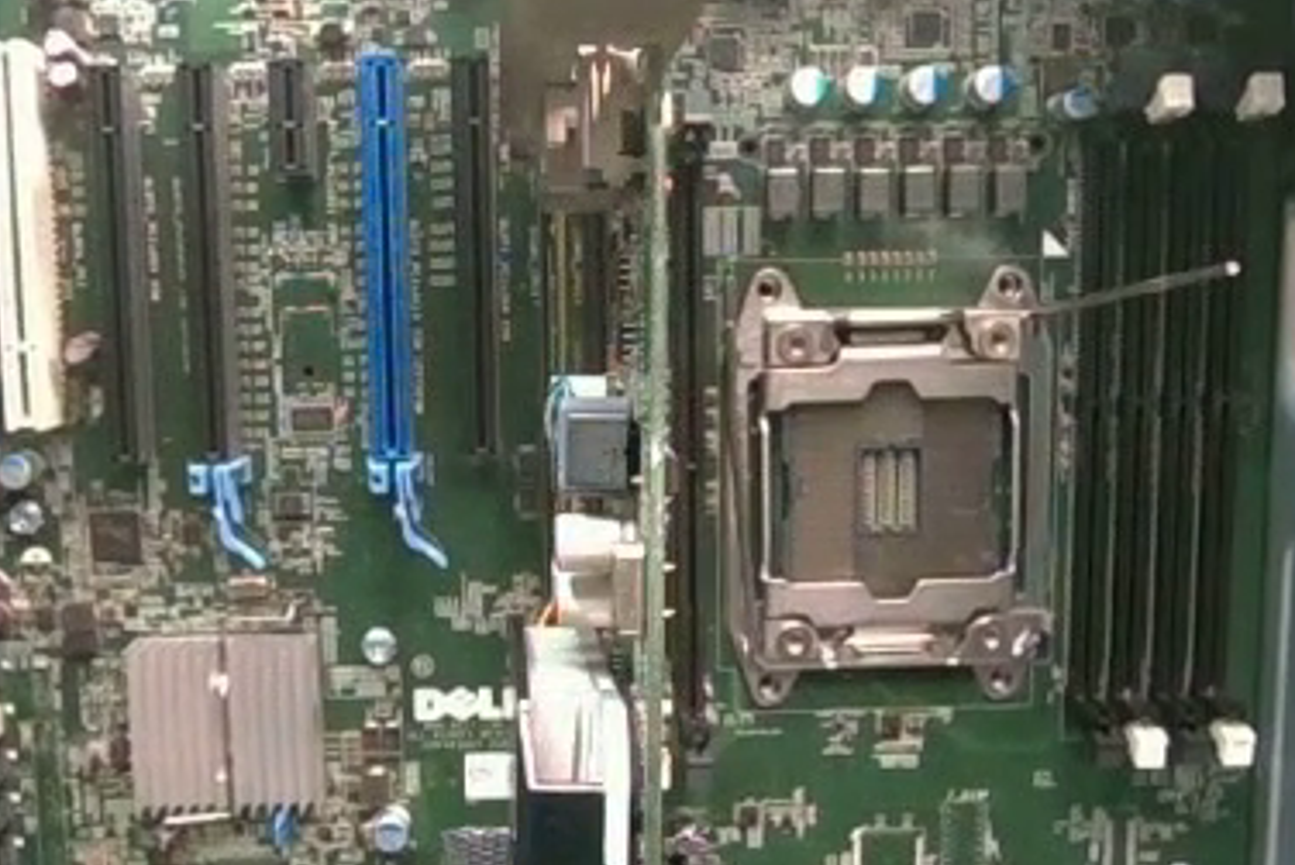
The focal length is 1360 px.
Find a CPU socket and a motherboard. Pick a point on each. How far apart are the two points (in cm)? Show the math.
CPU socket: pixel (883, 504), depth ~ 31.8 cm
Motherboard: pixel (294, 370), depth ~ 31.6 cm
Difference in the image plane ~ 14.1 cm
Depth difference = 31.8 - 31.6 = 0.2 cm
Total distance = sqrt(difference in the image plane**2 + depth difference**2) = sqrt(14.1**2 + 0.2**2) = 14.1 cm
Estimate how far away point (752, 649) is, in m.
0.320
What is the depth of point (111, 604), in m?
0.322
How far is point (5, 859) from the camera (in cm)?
32.6
